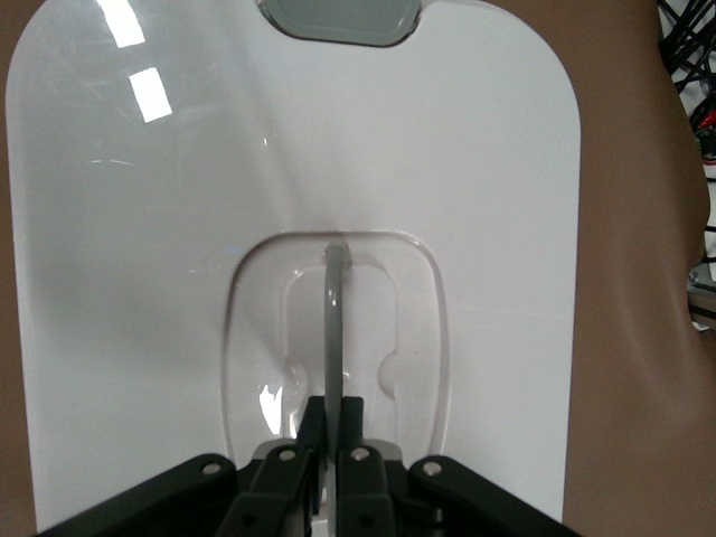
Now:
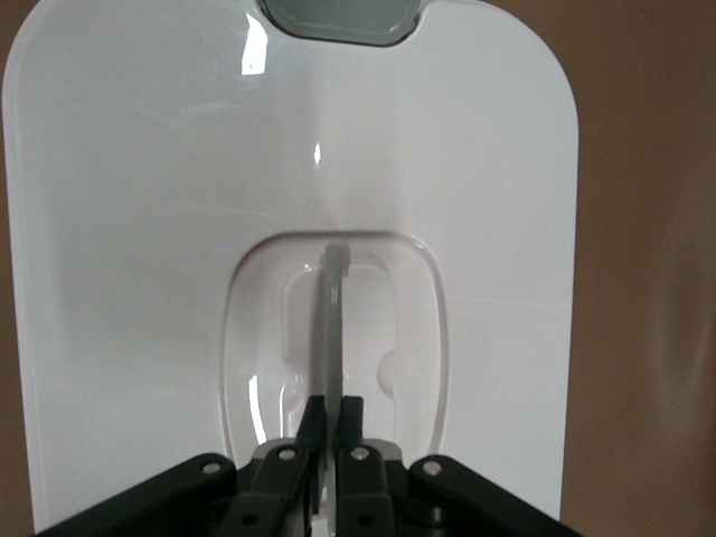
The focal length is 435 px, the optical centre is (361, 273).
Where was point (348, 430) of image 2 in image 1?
on the gripper
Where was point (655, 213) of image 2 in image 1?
[595, 228]
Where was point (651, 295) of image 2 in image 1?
[617, 299]
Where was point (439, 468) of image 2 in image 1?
on the gripper
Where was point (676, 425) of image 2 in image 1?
[682, 399]
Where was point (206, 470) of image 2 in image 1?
on the gripper
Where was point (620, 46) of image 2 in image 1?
hidden
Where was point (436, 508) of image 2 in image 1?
on the gripper
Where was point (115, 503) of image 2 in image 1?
on the gripper
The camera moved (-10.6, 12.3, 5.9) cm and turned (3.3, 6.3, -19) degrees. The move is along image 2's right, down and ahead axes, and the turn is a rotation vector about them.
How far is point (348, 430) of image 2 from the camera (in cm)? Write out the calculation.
Same point in image 1: it moves with the camera, so can't triangulate
Depth by eye ≈ 13.5 cm
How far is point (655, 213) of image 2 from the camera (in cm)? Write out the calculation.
Same point in image 1: (595, 228)
Lens distortion: small
With the camera's turn undone = (595, 228) rotated by (-3.3, -6.3, 19) degrees = (535, 321)
Disparity in x = 535 − 655 = -120 px
Pixels from centre = 535 − 361 = 174 px
Depth = (focal length × move right − pixels from centre × move ahead) ÷ disparity = (435 × (-10.6) − 174 × 5.9) ÷ (-120) = (-4611 − 1026.6) ÷ (-120) = -5637.6 ÷ (-120) = 47.0 cm
